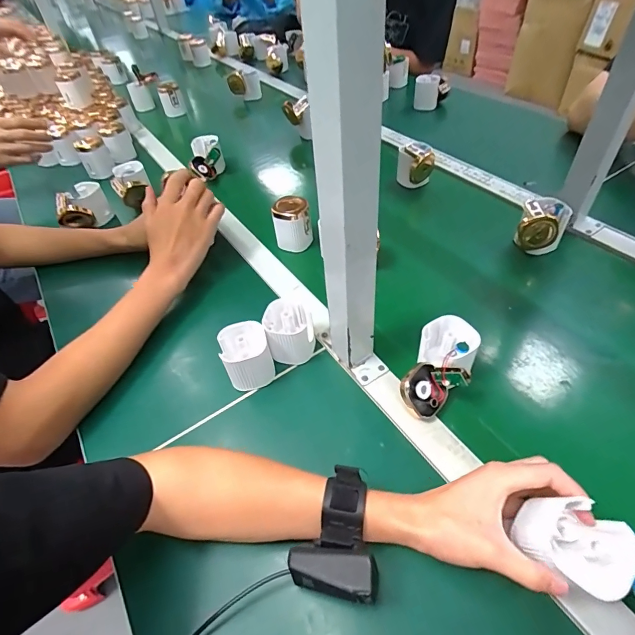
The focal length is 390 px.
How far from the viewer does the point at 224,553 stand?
0.357 m

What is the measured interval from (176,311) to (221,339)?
150mm

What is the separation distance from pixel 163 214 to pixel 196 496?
0.398 m

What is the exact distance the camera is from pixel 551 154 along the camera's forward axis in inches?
35.52

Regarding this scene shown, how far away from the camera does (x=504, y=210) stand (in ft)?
2.254

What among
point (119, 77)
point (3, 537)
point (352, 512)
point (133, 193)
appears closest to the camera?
point (3, 537)

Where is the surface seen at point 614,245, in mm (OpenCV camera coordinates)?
(457, -111, 603)

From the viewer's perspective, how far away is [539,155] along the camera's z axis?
92.0 cm

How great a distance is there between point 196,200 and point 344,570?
491 mm

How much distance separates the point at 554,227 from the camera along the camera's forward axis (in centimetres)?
55.7

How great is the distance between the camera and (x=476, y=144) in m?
0.989

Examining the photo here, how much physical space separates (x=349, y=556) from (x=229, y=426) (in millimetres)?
198

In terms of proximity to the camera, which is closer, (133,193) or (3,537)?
(3,537)

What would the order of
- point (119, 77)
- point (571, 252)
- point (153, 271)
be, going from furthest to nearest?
point (119, 77), point (571, 252), point (153, 271)

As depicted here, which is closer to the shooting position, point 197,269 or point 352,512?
point 352,512

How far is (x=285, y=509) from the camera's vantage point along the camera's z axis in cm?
32.7

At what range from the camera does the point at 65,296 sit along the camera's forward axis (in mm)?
693

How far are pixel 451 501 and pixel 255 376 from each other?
24.1 centimetres

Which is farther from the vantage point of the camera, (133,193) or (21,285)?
(21,285)

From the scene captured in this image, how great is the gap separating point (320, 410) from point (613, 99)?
0.539m

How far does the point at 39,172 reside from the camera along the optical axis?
1010 millimetres

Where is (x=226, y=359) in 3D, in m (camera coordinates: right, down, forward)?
(-0.100, 0.046, 0.429)

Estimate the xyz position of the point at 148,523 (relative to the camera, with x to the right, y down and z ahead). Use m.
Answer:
(-0.145, 0.177, 0.336)
